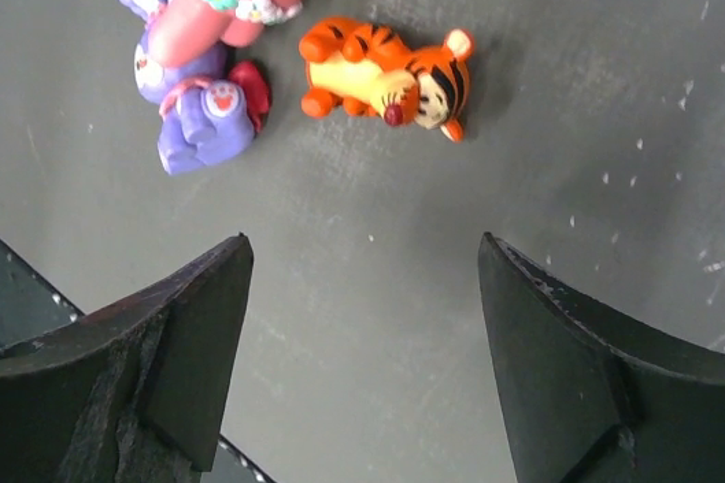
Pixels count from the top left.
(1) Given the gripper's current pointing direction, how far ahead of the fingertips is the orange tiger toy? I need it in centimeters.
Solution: 4 cm.
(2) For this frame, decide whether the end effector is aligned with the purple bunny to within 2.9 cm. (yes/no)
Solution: No.
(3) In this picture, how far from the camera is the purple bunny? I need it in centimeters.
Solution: 17 cm.
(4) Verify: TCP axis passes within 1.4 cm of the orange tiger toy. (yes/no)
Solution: No.
